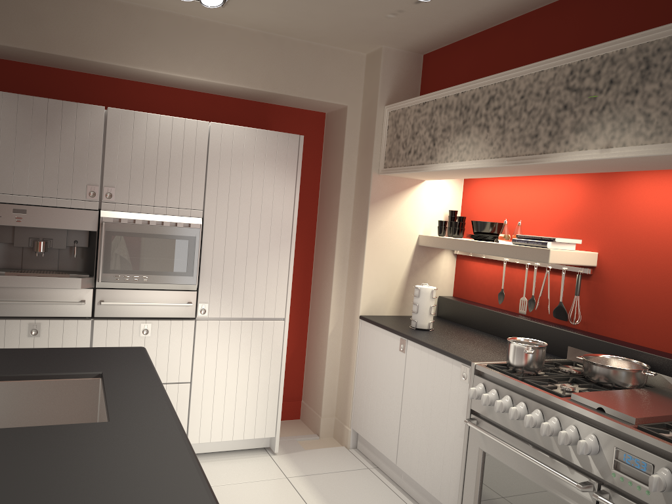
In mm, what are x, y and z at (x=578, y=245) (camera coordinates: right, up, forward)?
(1482, 17, 3557)

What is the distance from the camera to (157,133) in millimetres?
3631

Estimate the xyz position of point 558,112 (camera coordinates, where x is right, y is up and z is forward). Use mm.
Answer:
(1055, 644, 2755)

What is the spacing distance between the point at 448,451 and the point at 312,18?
2.81m

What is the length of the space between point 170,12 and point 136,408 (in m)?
2.91

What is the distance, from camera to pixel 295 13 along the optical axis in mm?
3730

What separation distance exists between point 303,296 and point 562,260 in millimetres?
2264

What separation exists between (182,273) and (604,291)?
8.43ft

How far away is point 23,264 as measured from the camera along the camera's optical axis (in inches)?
140

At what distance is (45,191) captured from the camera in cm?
340

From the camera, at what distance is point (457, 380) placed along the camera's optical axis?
3240 mm

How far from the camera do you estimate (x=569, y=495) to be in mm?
2474

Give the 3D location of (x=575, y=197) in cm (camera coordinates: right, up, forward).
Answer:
(148, 31, 360)

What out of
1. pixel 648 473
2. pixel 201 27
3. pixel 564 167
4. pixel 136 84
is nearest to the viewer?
pixel 648 473

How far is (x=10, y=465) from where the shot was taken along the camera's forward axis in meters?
1.46

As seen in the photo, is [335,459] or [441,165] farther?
[335,459]

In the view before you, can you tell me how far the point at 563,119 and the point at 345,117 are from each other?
208 cm

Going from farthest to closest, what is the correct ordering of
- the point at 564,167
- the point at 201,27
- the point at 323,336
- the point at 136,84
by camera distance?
the point at 323,336, the point at 136,84, the point at 201,27, the point at 564,167

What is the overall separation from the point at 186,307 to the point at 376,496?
1704 mm

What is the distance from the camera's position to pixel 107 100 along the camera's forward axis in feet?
13.7

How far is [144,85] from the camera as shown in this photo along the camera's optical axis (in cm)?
426

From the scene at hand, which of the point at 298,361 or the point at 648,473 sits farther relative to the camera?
the point at 298,361

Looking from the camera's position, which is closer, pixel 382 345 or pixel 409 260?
pixel 382 345
